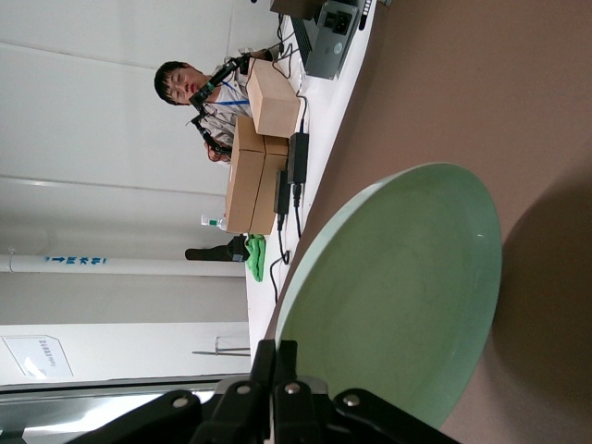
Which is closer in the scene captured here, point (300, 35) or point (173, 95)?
point (300, 35)

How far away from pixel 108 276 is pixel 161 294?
395 millimetres

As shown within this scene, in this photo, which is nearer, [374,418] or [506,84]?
[374,418]

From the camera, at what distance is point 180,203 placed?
2464 mm

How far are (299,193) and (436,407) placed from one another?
579 mm

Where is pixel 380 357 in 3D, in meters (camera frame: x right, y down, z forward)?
(0.045, 0.072, 0.197)

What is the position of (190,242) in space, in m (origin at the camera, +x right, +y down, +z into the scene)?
(-0.811, 0.125, 2.670)

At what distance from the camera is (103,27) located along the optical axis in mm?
1789

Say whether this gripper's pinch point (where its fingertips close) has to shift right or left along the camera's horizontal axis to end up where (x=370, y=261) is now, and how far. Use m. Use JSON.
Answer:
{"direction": "right", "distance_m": 0.046}

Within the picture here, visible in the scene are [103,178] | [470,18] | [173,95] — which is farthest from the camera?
[103,178]

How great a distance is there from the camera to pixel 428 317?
0.207 meters

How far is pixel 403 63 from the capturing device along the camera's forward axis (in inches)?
15.47

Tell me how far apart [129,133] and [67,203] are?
0.688 m

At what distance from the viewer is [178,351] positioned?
8.109 feet

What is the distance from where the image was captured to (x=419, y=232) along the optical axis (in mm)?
188

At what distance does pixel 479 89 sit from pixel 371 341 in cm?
21.9

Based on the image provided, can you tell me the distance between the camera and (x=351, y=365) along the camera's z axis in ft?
0.614

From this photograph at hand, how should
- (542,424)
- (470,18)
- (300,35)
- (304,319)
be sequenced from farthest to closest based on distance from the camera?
(300,35), (470,18), (542,424), (304,319)

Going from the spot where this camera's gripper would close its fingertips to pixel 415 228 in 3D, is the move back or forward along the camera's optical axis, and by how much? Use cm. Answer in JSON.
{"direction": "forward", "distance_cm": 2.2}

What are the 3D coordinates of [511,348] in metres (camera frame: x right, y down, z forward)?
(0.143, 0.082, 0.238)

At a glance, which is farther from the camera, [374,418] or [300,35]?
[300,35]

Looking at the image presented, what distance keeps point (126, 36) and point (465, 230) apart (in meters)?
2.136

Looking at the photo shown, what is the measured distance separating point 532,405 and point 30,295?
2776 mm

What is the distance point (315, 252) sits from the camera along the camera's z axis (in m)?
0.153

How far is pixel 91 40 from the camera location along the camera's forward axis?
1816 mm

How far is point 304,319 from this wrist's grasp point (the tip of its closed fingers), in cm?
2.4

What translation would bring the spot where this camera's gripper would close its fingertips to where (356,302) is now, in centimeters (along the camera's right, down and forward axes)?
(3.9, -2.4, 1.6)
